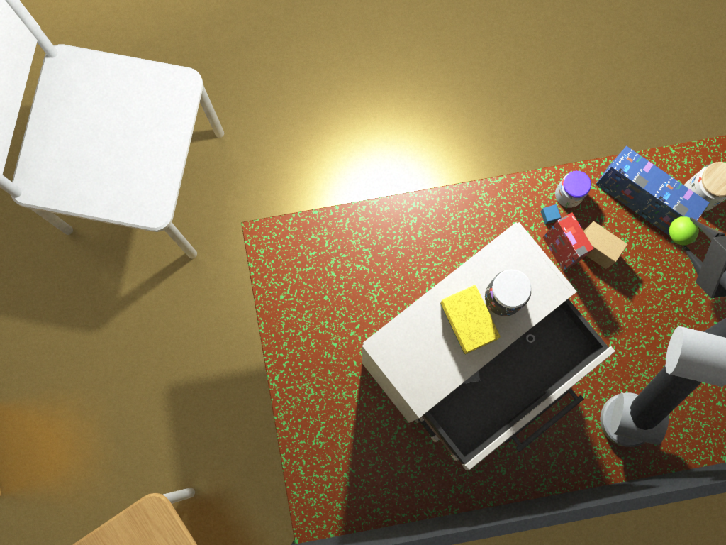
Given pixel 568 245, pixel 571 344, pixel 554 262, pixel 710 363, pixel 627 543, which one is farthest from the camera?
pixel 627 543

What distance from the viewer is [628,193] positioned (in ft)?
7.537

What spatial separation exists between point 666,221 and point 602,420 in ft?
1.559

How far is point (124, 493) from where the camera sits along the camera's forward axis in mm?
2882

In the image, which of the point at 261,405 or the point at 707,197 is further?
the point at 261,405

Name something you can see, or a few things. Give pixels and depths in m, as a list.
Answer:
- box [568, 241]: 2.187 m

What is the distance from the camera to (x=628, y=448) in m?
2.278

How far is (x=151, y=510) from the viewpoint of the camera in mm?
2426

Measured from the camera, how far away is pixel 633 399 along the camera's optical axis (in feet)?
7.078

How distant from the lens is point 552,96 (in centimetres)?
308.3

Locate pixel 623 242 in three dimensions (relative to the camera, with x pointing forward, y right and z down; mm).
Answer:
(2262, 585, -68)

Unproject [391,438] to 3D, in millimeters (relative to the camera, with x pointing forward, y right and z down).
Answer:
(2282, 65, 377)

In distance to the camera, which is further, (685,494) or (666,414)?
(666,414)

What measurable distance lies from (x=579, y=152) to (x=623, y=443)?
1099mm

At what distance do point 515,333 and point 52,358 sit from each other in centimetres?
159.3

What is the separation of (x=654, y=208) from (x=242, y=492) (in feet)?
4.605

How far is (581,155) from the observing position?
305.1cm

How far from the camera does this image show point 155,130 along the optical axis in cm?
258.5
